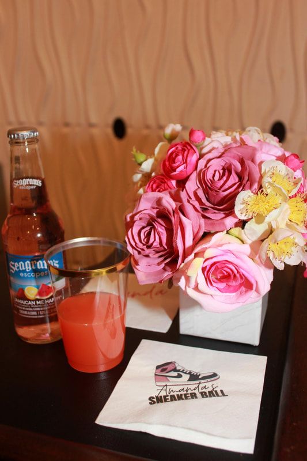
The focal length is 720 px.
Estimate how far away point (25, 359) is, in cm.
71.2
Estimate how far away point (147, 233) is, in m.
0.662
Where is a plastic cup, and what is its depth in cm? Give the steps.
Pixel: (91, 301)
Edge pixels: (86, 237), (95, 371)
Span in the image = √((95 - 86)² + (371 - 237)²) = 134 px
True span ≈ 12.7 cm
Depth = focal length × true span / span in the image = 720 × 12.7 / 134 = 68.2 cm
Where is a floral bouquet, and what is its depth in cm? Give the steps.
Pixel: (217, 215)
Edge pixels: (132, 255), (303, 174)
Span in the image = √((303 - 132)² + (255 - 174)²) = 189 px
True span ≈ 17.0 cm
Depth = focal length × true span / span in the image = 720 × 17.0 / 189 = 64.8 cm
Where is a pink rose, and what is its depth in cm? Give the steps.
Pixel: (224, 274)
Edge pixels: (176, 274), (272, 274)
Span in the image = 272 - 176 = 96 px
True span ≈ 8.4 cm
Depth = focal length × true span / span in the image = 720 × 8.4 / 96 = 63.0 cm
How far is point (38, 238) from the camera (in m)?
0.717
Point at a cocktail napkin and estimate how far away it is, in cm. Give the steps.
Pixel: (189, 396)
Edge pixels: (113, 391), (260, 399)
Span in the image = √((260 - 113)² + (399 - 391)²) = 147 px
True span ≈ 13.2 cm
Depth = focal length × true span / span in the image = 720 × 13.2 / 147 = 64.7 cm
